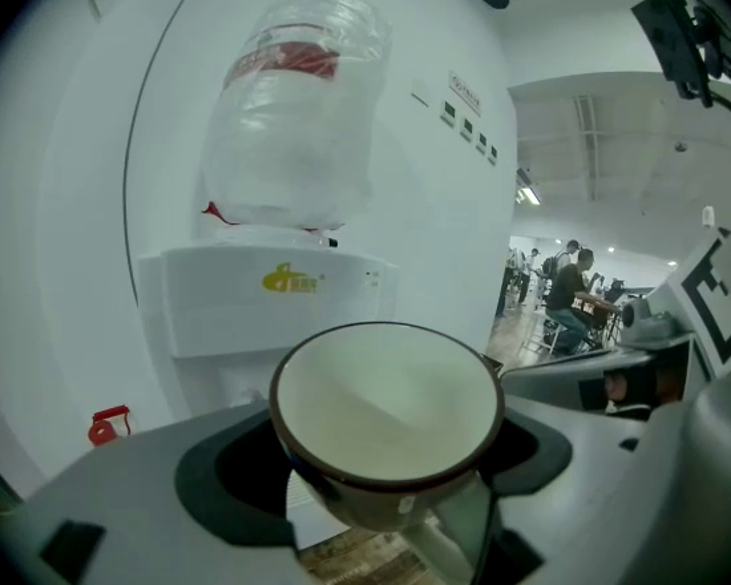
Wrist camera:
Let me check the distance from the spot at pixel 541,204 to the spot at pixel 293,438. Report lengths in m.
6.678 m.
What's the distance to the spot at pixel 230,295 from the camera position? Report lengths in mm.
165 mm.
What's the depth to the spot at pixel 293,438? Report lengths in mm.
63 mm.
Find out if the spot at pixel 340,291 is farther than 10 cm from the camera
Yes.
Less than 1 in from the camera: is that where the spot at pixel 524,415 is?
No.
